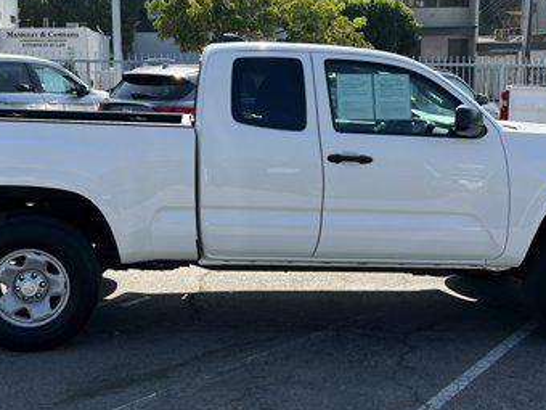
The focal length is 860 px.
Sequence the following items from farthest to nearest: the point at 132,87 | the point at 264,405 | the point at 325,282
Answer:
1. the point at 132,87
2. the point at 325,282
3. the point at 264,405

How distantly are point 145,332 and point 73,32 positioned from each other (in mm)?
30304

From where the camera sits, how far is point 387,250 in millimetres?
5598

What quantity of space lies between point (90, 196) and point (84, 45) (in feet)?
99.4

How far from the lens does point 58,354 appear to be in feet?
18.3

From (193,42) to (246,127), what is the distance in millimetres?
15341

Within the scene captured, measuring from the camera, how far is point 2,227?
18.0 feet

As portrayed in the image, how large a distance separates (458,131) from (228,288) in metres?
2.60

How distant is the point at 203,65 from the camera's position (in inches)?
222

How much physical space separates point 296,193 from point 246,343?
3.65 feet

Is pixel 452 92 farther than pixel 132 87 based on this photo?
No

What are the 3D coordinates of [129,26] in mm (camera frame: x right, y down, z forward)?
(-8979, -11133, 53454)

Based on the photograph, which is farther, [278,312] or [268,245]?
[278,312]

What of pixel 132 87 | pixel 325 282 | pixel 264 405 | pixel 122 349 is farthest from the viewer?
pixel 132 87

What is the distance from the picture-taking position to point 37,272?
5.53m

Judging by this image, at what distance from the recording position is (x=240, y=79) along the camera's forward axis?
5566 millimetres

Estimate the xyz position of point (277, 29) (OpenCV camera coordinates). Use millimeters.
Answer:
(94, -4086, 20039)

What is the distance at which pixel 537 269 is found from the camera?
573cm

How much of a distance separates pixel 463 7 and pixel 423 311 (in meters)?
47.7

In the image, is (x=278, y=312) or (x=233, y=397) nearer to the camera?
(x=233, y=397)

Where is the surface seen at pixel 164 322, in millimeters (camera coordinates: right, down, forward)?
(-788, 850, 6309)

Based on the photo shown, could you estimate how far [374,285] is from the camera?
7329mm

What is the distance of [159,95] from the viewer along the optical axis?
11.3 meters
